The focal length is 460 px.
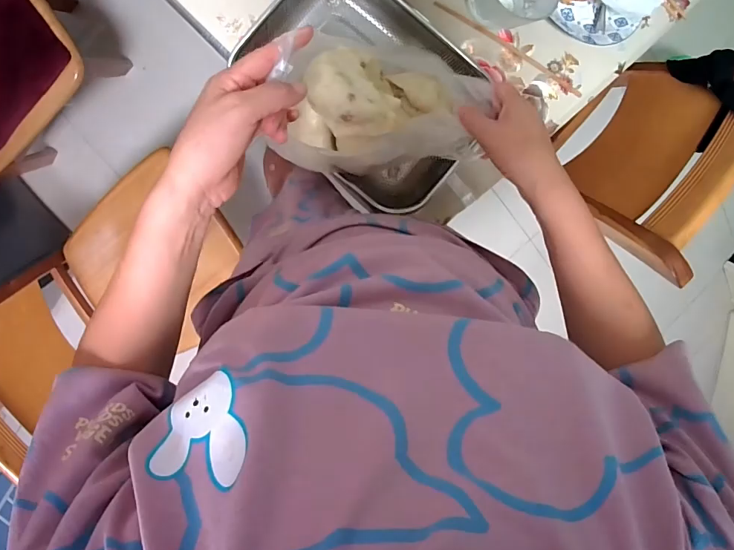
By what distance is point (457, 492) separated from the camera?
0.566ft

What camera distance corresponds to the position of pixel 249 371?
221 millimetres

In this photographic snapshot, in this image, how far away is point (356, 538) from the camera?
0.154m

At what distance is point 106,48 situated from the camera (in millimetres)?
1063

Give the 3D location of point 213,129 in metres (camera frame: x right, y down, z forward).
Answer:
(-0.103, -0.097, 0.282)

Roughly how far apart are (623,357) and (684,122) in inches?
20.30

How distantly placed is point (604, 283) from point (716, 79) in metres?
0.457

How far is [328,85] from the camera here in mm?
385

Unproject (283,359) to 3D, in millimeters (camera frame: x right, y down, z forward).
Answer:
(-43, 44, 231)

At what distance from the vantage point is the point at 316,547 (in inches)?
5.94

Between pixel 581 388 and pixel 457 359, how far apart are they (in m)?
0.075

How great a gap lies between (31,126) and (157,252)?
0.793m

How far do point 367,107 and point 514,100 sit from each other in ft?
0.457

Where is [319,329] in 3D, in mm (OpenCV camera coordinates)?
(-27, 31, 257)

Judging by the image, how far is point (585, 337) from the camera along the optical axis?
1.175 feet

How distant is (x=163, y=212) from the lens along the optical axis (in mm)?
286

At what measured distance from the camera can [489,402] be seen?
22.1 cm
